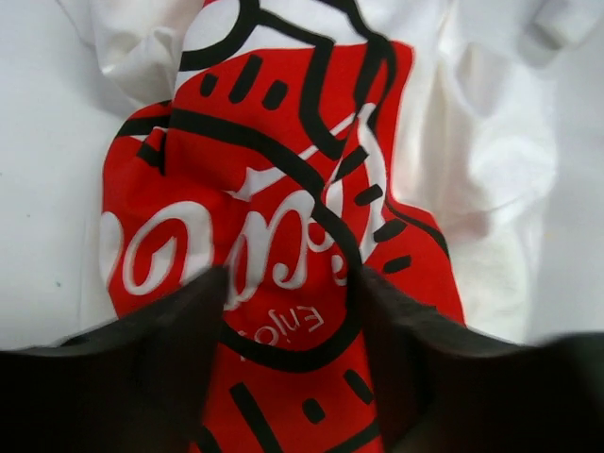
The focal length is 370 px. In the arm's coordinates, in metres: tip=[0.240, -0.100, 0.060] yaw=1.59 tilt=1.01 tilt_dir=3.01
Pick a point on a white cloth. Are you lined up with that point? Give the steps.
White cloth: at (475, 159)
Going straight down, the gripper lands at: (290, 272)
Offset right in the image ≈ 0.084 m
Offset up in the image ≈ 0.049 m
Image right, in the arm's axes = (cos(yaw), sin(yaw)) = (cos(1.59), sin(1.59)) = (-0.019, 1.000)
Image up, in the arm's axes = (-sin(yaw), cos(yaw)) = (-1.000, -0.019)
Move = offset right * image right + offset up * image up = 0.084 * (-0.019, 1.000) + 0.049 * (-1.000, -0.019) = (-0.051, 0.083) m
New position = tip + move = (0.240, -0.100) + (-0.051, 0.083) = (0.189, -0.017) m
Length of the move = sqrt((-0.051)^2 + 0.083^2) = 0.097 m
Lined up (within 0.02 m)? 0.097 >= 0.02, so no
